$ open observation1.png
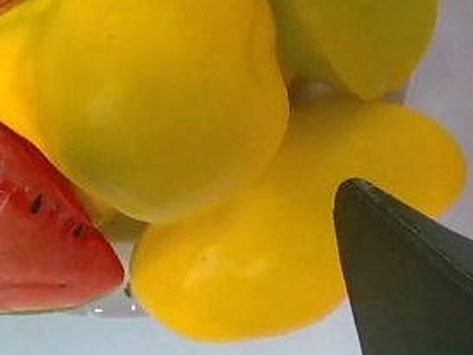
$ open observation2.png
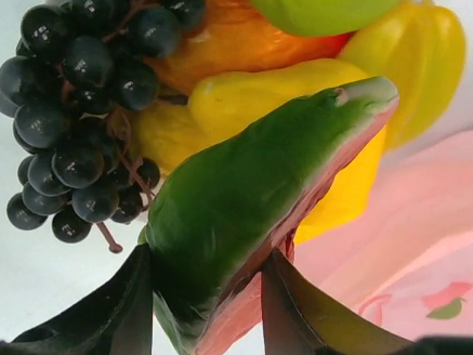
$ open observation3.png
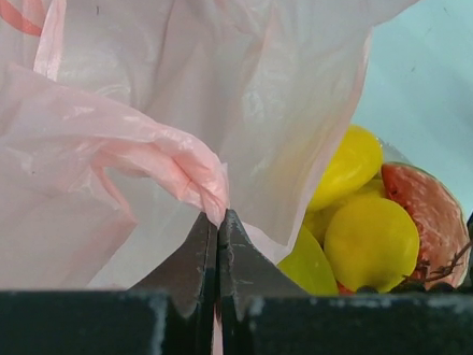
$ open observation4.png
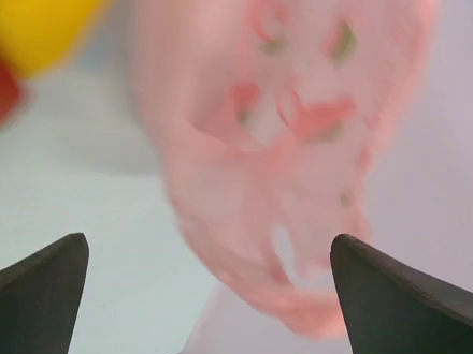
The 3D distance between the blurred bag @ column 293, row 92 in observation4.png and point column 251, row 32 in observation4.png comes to eight centimetres.
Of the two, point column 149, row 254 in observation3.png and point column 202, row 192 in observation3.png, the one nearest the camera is point column 202, row 192 in observation3.png.
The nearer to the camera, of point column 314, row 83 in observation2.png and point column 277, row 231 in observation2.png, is point column 277, row 231 in observation2.png.
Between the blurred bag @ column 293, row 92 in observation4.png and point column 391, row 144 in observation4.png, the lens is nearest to the blurred bag @ column 293, row 92 in observation4.png.
